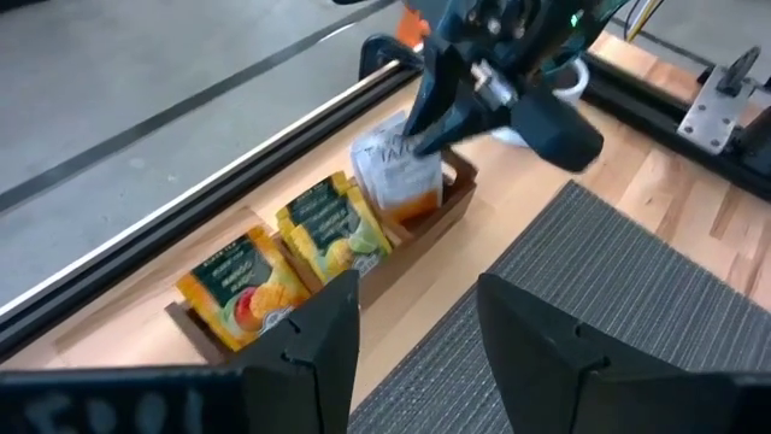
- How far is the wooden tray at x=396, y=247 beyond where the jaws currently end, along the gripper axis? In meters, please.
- 0.176 meters.
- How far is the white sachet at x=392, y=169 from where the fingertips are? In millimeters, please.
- 222 millimeters.
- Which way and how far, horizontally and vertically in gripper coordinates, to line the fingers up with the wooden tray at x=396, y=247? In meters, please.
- 0.005 meters to the left, 0.065 meters down.
